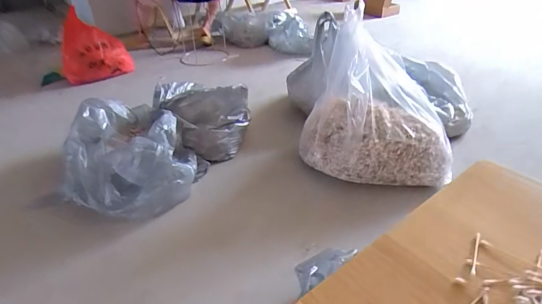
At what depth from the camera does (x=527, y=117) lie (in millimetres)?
1725

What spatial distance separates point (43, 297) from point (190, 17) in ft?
6.13

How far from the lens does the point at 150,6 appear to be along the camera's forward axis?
2.20m

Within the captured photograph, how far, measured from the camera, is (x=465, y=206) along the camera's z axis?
46.5 cm

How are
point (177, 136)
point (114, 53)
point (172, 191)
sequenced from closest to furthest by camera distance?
point (172, 191) < point (177, 136) < point (114, 53)

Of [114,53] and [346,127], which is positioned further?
[114,53]

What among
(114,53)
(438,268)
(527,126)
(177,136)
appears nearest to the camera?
(438,268)

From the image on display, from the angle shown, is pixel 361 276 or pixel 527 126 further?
pixel 527 126

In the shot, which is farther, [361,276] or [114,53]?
[114,53]

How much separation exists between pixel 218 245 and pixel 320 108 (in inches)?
24.73

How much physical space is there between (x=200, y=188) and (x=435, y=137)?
2.774ft

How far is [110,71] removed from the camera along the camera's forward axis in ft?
6.87

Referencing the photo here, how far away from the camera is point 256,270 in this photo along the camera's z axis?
3.539ft

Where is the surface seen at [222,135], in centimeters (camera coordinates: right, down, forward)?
(-18.8, -6.3, 142.9)

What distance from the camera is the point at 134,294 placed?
1.05 metres

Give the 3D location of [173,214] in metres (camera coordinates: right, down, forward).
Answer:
(-0.330, 0.210, 1.232)

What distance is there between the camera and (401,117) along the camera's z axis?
130.2cm

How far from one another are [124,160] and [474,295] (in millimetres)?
1051

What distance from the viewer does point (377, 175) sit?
1250 millimetres

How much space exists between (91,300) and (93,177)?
0.40 meters

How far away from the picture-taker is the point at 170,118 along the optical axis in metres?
1.36

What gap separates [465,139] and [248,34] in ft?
5.09

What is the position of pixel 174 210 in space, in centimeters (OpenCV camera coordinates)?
(-32.4, 19.8, 123.0)
